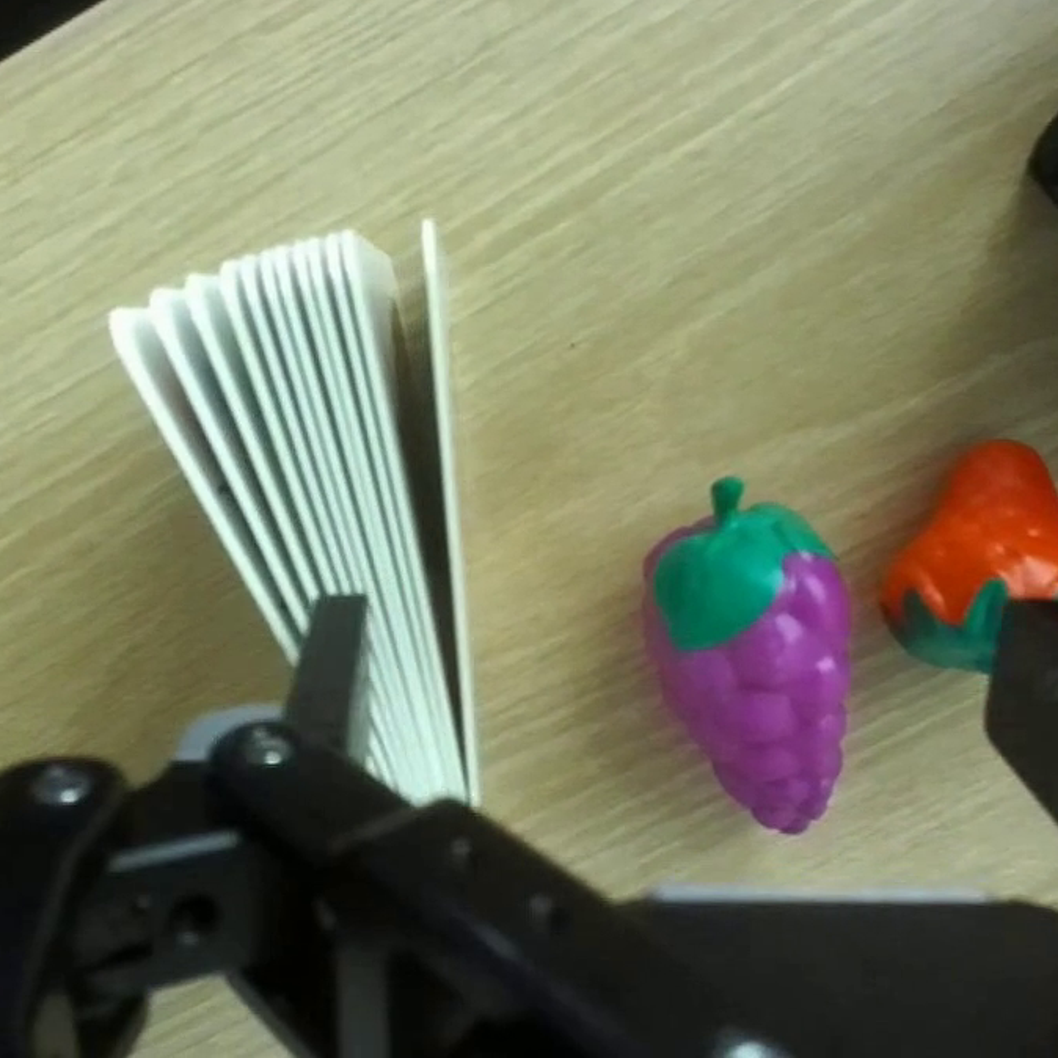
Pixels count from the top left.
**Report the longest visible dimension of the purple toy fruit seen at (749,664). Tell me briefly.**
69 millimetres, roughly.

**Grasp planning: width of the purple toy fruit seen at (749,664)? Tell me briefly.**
Probably around 39 millimetres.

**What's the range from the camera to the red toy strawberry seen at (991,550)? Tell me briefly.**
Roughly 235 millimetres.

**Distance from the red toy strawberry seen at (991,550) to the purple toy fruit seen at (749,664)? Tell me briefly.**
Around 56 millimetres, point to point.

